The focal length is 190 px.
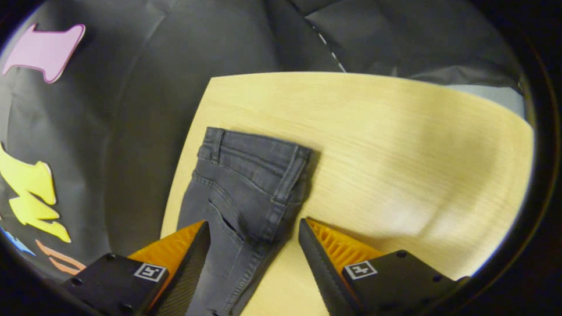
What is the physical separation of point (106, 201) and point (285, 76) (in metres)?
0.530

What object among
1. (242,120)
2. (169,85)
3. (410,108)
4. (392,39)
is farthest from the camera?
(392,39)

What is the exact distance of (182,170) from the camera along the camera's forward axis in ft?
1.332

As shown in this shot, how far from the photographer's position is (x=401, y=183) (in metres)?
0.108

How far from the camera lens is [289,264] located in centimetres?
15.1

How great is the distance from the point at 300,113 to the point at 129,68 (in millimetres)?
393

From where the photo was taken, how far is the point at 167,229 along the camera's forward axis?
1.416 feet

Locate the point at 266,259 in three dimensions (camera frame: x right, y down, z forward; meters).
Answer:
(-0.010, 0.113, 0.157)

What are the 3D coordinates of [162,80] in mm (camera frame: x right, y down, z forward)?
(-268, -203, 332)

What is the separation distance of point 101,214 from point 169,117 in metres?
0.375

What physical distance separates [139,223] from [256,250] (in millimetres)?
478

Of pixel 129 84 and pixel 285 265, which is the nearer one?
pixel 285 265

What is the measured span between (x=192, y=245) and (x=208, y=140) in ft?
0.597

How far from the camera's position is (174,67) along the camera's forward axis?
337 mm

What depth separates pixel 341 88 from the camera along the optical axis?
0.155 m

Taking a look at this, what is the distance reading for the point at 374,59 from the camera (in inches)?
23.15

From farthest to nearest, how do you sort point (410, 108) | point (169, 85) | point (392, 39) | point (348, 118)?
point (392, 39)
point (169, 85)
point (348, 118)
point (410, 108)

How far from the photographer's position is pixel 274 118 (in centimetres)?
21.1

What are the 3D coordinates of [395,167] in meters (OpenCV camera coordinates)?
(0.081, 0.008, 0.114)

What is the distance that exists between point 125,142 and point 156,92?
0.153 meters

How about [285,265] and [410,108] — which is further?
[285,265]

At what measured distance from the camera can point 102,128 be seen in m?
0.263

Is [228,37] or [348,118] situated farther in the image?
[228,37]
